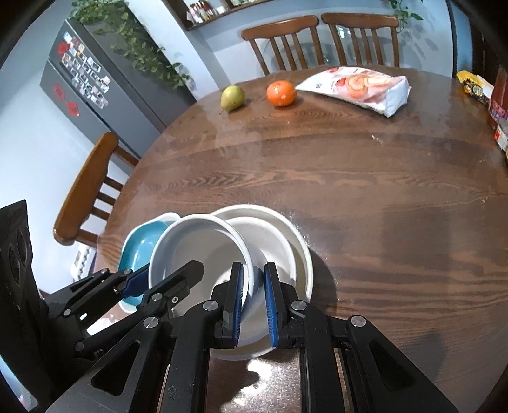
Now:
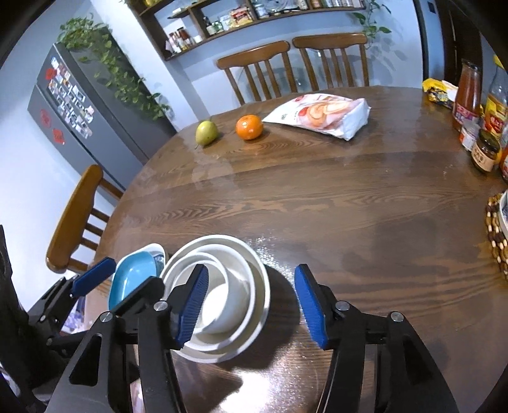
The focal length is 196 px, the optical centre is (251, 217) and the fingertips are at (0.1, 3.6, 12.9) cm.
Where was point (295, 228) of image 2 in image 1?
[334, 203]
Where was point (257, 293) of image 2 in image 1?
[298, 277]
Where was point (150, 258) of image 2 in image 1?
[165, 228]
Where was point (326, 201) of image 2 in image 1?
[367, 178]
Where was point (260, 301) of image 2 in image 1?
[301, 286]
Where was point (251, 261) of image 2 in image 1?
[290, 239]
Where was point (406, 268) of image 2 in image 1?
[445, 261]
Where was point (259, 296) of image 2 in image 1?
[300, 281]
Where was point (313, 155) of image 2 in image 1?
[351, 128]
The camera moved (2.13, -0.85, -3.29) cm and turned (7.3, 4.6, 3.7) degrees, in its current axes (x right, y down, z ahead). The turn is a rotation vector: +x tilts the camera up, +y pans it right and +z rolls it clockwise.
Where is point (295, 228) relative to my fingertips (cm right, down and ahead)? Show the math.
Match in image 1: (334, 203)
Lens distortion: too large to triangulate
Depth by eye ≈ 25.7 cm
Right of the camera = (x - centre x) × depth / focal length = (295 - 251) × 25.7 / 196 = 5.8 cm
Down from the camera = (y - centre y) × depth / focal length = (228 - 217) × 25.7 / 196 = 1.4 cm
Offset = (right, down, depth) - fingertips = (5.8, 1.4, 25.7) - (0.1, 3.6, 12.9) = (5.7, -2.2, 12.8) cm
Between the fingers? no
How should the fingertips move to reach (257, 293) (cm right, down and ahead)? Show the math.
Match in image 1: (298, 277)
Lens distortion: small
Corrected for the turn = (298, 277) rotated by (-7.3, -4.6, -3.7) degrees = (288, 301)
Disparity in x = 288 - 257 = 31 px
Pixels from centre = 288 - 251 = 37 px
Depth = (focal length × move right - pixels from centre × move ahead) / disparity = (196 × 2.13 - 37 × (-3.29)) / 31 = (417.48 - (-121.73)) / 31 = 539.21 / 31 = 17.4 cm
Right of the camera ≈ 0.5 cm
Down from the camera ≈ 7.1 cm
Offset = (right, down, depth) - fingertips = (0.5, 7.1, 17.4) - (0.1, 3.6, 12.9) = (0.4, 3.5, 4.5) cm
Between the fingers? no
